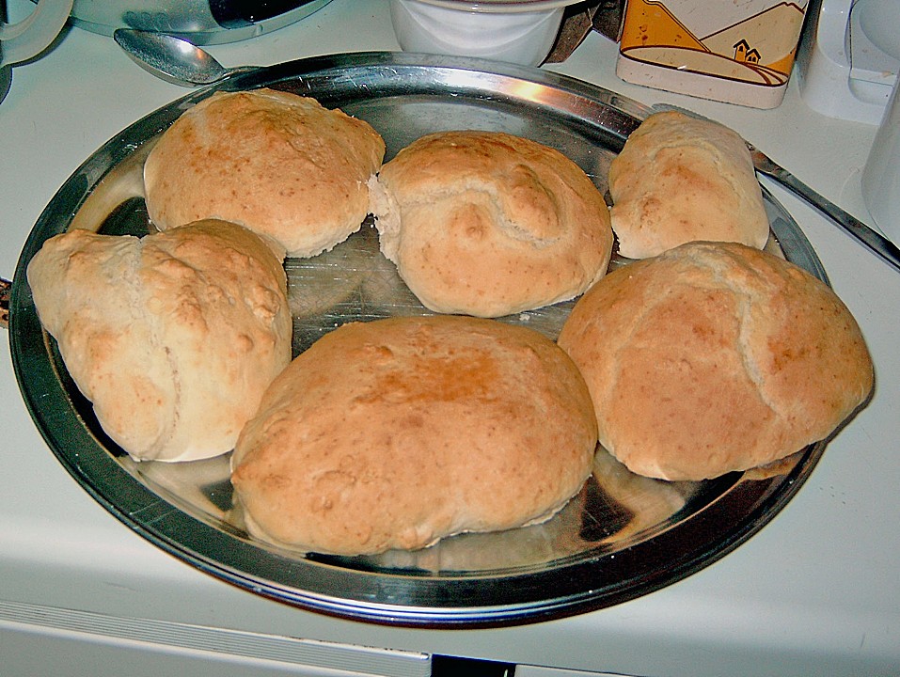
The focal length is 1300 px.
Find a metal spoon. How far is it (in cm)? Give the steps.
Position in the image: (173, 58)
Edge pixels: (113, 38), (250, 70)
Apparent size = √((250 − 113)² + (70 − 38)²) = 141 px
Physical size ≈ 7.5 cm
Distance from the camera = focal length × physical size / apparent size = 1300 × 7.5 / 141 = 69.1 cm
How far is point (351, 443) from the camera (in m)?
0.489
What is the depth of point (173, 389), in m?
0.509
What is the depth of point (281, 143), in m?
0.588
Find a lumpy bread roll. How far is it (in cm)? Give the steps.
Position in the image: (415, 437)
Edge pixels: (231, 477), (590, 401)
Apparent size = √((590 − 231)² + (477 − 401)²) = 367 px
Physical size ≈ 14.1 cm
Distance from the camera = focal length × physical size / apparent size = 1300 × 14.1 / 367 = 49.9 cm
